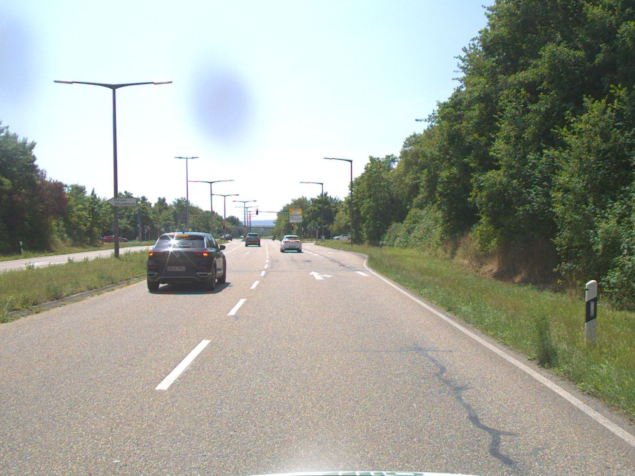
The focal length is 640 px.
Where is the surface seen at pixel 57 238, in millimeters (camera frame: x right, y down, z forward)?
(-27388, 96, 68507)

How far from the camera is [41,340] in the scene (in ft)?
31.0

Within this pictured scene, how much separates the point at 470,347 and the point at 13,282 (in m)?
14.0

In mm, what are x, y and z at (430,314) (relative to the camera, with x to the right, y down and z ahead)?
(2157, 1385, 12124)

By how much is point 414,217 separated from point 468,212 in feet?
67.6

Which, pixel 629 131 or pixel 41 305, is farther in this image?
pixel 629 131

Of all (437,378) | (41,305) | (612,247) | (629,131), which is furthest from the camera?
(629,131)

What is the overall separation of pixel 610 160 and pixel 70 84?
2700 cm

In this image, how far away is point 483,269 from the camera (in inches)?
1025

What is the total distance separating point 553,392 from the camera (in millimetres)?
6140

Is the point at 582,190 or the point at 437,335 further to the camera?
the point at 582,190

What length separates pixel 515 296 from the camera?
598 inches

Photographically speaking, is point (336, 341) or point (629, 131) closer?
point (336, 341)

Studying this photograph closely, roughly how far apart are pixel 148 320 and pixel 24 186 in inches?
2093

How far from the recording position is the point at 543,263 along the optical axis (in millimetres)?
20470

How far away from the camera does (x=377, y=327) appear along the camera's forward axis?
1046cm

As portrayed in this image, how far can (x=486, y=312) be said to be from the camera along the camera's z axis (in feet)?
35.2

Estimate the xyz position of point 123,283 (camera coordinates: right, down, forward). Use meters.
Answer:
(-5.78, 1.28, 19.31)

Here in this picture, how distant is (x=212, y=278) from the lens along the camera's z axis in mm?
17172

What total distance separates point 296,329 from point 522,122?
12738 mm

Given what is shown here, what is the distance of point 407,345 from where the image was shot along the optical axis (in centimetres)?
893

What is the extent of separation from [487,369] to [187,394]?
3337 millimetres

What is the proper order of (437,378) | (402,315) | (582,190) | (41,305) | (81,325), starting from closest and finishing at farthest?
(437,378), (81,325), (402,315), (41,305), (582,190)
